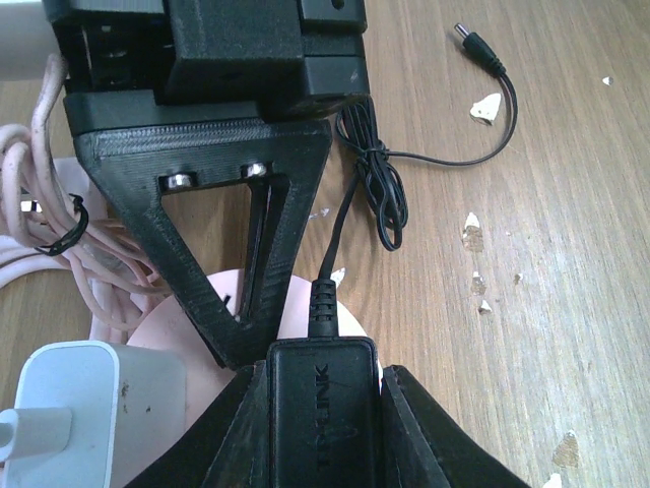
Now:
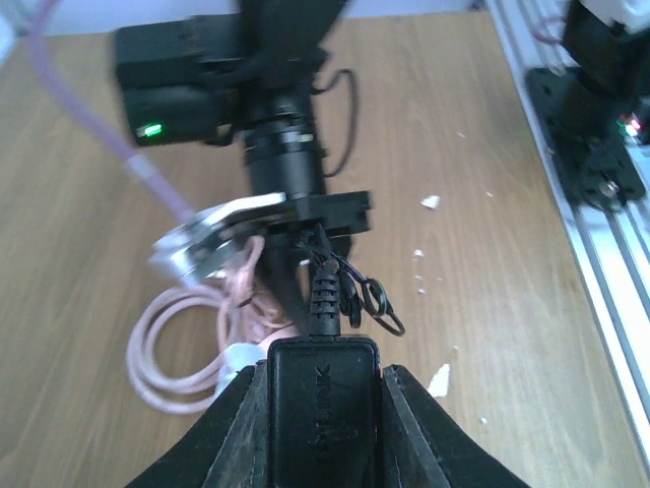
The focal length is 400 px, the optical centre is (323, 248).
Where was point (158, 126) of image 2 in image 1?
moved
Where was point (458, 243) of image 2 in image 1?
[553, 193]
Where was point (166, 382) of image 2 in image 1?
out of view
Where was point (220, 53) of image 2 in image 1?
moved
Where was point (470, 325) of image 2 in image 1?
[599, 379]
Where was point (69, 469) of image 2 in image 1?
out of view
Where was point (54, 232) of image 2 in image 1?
out of view
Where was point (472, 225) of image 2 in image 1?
[578, 150]
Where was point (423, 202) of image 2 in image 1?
[474, 112]
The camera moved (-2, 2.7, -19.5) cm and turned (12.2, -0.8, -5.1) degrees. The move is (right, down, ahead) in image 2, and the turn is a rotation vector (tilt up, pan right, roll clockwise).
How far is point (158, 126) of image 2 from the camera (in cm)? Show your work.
Same point in image 1: it moved, so can't triangulate
Depth ~ 24.6 cm
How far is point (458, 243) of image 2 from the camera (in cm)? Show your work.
Same point in image 1: (553, 193)
Lens distortion: small
Without the rotation = (553, 193) rotated by (-12.2, 0.8, 5.1) degrees = (560, 299)
Parallax in x = 560 - 458 = 102 px
Pixels from centre = 560 - 323 = 237 px
Depth = (focal length * move right - pixels from centre * move ahead) / parallax = (400 * (-2) - 237 * (-19.5)) / 102 = (-800 - (-4621.5)) / 102 = 3821.5 / 102 = 37.5 cm
